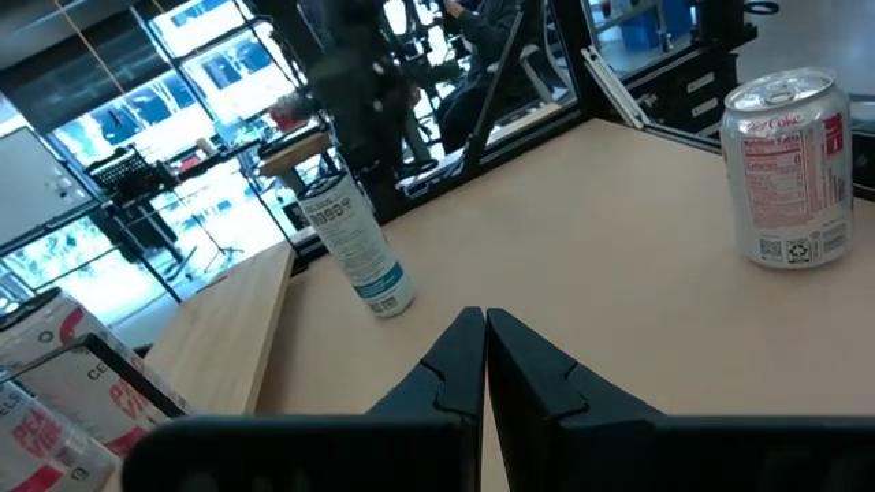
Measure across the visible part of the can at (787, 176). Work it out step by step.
True size: about 13.2 cm
Edges: (782, 71), (792, 268)
Apparent size = sqrt((792 - 782)^2 + (268 - 71)^2) = 197 px
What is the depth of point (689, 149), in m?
0.526
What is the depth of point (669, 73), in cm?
72.3
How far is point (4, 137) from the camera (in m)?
3.155
